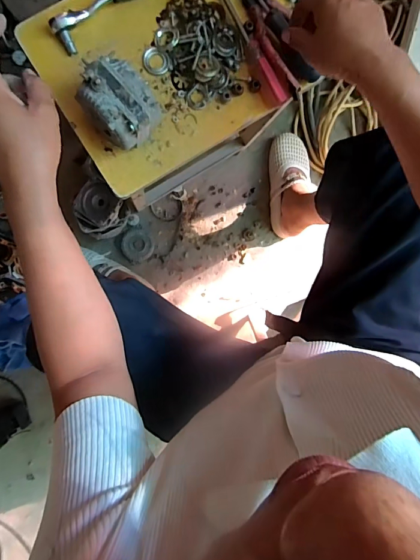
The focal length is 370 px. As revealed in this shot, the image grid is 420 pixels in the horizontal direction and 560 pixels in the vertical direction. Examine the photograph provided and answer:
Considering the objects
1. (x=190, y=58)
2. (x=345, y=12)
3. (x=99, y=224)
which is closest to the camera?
(x=345, y=12)

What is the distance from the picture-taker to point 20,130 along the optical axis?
12.65 inches

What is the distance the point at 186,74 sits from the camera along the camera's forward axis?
0.467m

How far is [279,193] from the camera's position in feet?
2.919

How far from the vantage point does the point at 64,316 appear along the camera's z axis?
36.2cm

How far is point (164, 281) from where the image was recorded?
3.030ft

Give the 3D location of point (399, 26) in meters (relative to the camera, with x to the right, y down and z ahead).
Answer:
(0.477, -0.637, 0.923)

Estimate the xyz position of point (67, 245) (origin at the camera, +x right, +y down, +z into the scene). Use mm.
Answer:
(-141, -34, 362)

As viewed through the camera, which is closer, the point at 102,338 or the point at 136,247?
the point at 102,338

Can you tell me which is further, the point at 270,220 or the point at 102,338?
the point at 270,220

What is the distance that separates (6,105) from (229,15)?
0.320 metres

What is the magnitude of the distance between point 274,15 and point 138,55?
18.0cm

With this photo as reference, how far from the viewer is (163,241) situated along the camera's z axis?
36.10 inches

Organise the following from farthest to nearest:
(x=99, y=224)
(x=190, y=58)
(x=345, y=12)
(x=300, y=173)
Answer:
(x=300, y=173), (x=99, y=224), (x=190, y=58), (x=345, y=12)

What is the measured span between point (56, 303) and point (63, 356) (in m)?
0.054

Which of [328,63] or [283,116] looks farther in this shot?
[283,116]

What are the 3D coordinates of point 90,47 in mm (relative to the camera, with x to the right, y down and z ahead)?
(-148, -288, 454)

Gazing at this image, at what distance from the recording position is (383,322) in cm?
52.1

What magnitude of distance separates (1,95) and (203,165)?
56.4cm

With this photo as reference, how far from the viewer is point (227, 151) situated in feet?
2.757

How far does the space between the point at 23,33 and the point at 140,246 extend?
0.506 m

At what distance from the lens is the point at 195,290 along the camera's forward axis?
0.940m

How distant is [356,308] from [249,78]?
1.135ft
